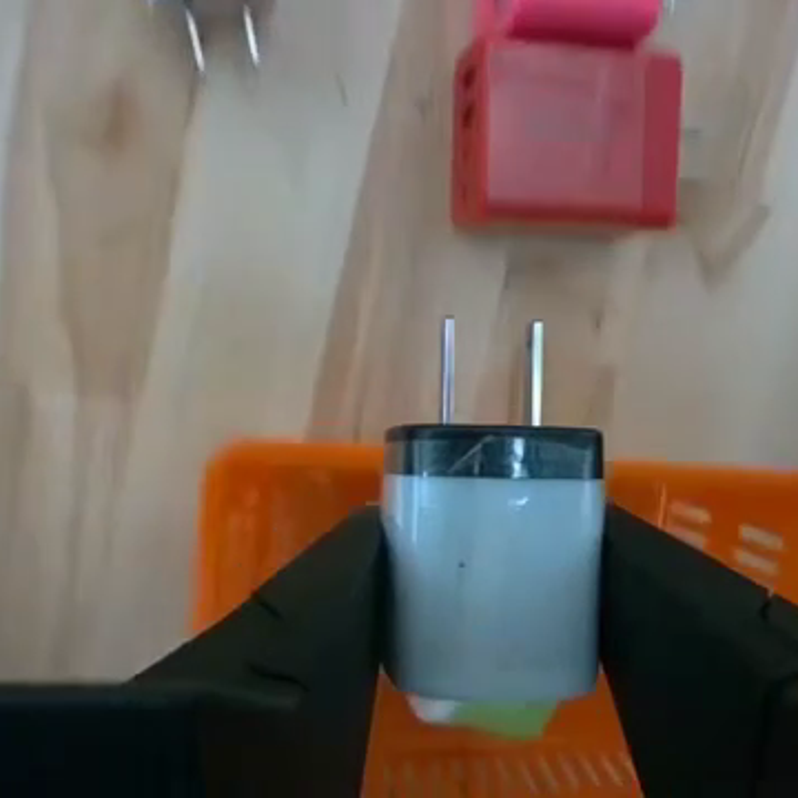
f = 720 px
<question>How much is the width of the red plug at (564, 109), in mm? Just the number.</question>
<answer>57</answer>
<question>What depth does the camera see the red plug at (564, 109) at, in mm? Just the number.</question>
<answer>177</answer>
<question>Depth estimate for the orange ribbed plastic tray, please. Answer in mm. Just the number.</question>
<answer>177</answer>
